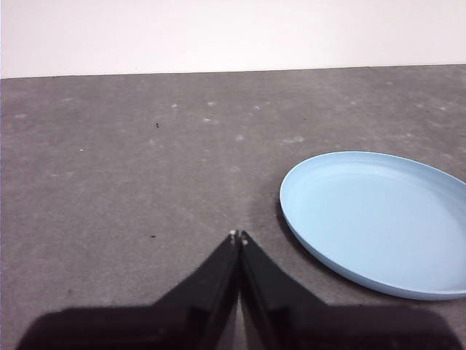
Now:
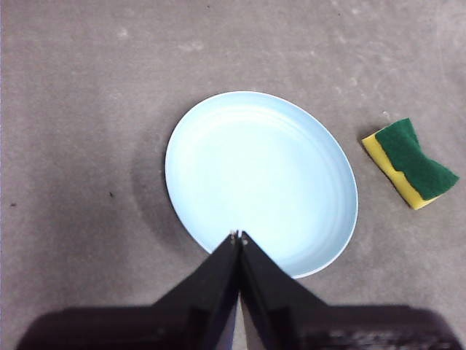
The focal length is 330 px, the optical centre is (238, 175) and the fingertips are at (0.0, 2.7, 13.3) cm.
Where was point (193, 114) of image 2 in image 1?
[298, 170]
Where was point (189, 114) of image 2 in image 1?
[294, 169]
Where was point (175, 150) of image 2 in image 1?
[287, 196]
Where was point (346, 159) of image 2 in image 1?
out of view
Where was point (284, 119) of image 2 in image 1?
[393, 173]
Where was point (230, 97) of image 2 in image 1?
[333, 157]
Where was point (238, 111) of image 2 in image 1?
[342, 167]
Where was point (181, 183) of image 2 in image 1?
[297, 221]
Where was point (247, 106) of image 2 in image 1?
[351, 163]
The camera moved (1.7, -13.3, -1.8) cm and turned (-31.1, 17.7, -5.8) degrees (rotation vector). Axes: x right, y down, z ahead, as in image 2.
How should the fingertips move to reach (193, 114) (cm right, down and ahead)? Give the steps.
Same point in image 1: (298, 170)
Lens distortion: small
With the camera's turn undone = (298, 170) rotated by (31.1, -17.7, 5.8) degrees = (205, -29)
Shift in y = -29 - 114 = -143 px
Pixels from centre = -29 - 175 = -204 px
Depth = (focal length * move down - pixels from centre * move ahead) / shift = (330 * (-13.3) - (-204) * (-1.8)) / (-143) = (-4389 - 367.2) / (-143) = -4756.2 / (-143) = 33.3 cm
Right of the camera = (x - centre x) * depth / focal length = (193 - 238) * 33.3 / 330 = -4.5 cm
Down from the camera = (y - centre y) * depth / focal length = (114 - 175) * 33.3 / 330 = -6.2 cm
Offset = (right, down, depth) - fingertips = (-4.5, -6.2, 33.3) - (0.0, 2.7, 13.3) = (-4.5, -8.9, 20.0) cm
If I closed now, would that point be between the fingertips? no
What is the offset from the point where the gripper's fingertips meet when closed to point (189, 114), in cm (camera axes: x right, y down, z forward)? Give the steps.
Same point in image 1: (294, 169)
Lens distortion: small
With the camera's turn undone = (294, 169) rotated by (31.1, -17.7, 5.8) degrees = (200, -32)
Shift in y = -32 - 114 = -146 px
Pixels from centre = -32 - 175 = -207 px
Depth = (focal length * move down - pixels from centre * move ahead) / shift = (330 * (-13.3) - (-207) * (-1.8)) / (-146) = (-4389 - 372.6) / (-146) = -4761.6 / (-146) = 32.6 cm
Right of the camera = (x - centre x) * depth / focal length = (189 - 238) * 32.6 / 330 = -4.8 cm
Down from the camera = (y - centre y) * depth / focal length = (114 - 175) * 32.6 / 330 = -6.0 cm
Offset = (right, down, depth) - fingertips = (-4.8, -6.0, 32.6) - (0.0, 2.7, 13.3) = (-4.8, -8.7, 19.3) cm
If I closed now, would that point be between the fingertips? no
